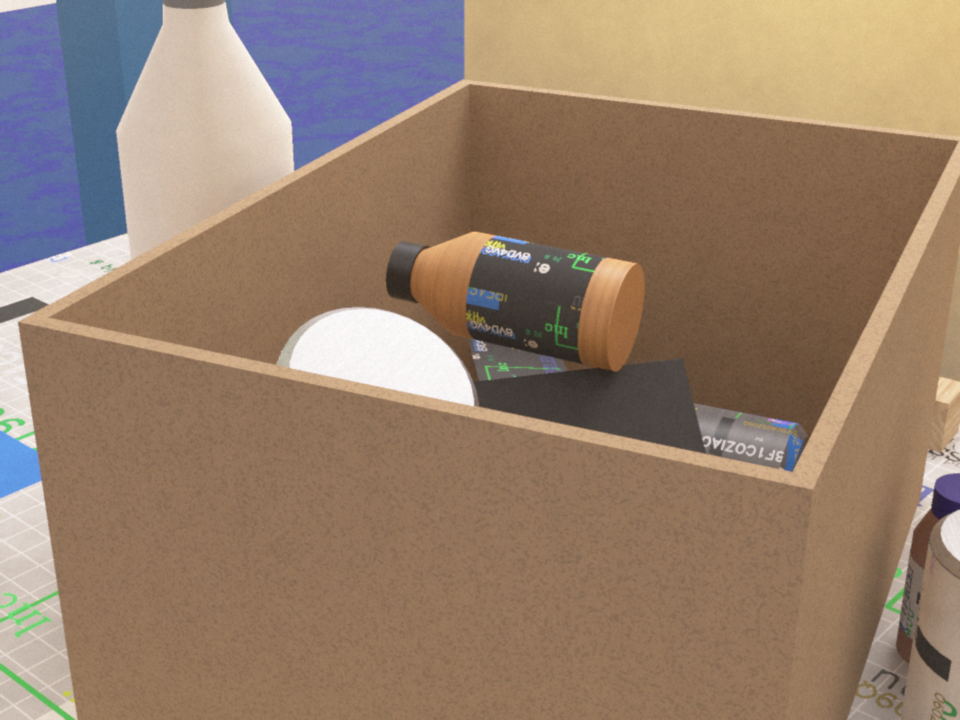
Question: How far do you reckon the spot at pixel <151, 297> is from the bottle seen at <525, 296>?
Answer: 7.0 in.

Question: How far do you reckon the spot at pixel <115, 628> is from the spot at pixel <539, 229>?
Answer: 15.6 in.

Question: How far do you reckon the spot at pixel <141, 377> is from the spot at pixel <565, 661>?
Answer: 7.3 in.

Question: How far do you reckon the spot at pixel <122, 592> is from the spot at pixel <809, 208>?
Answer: 17.2 in.

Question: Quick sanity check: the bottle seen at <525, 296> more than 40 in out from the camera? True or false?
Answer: False.

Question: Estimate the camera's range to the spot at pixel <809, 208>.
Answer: 31.5 in.

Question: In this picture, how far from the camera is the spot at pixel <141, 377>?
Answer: 20.5 in.

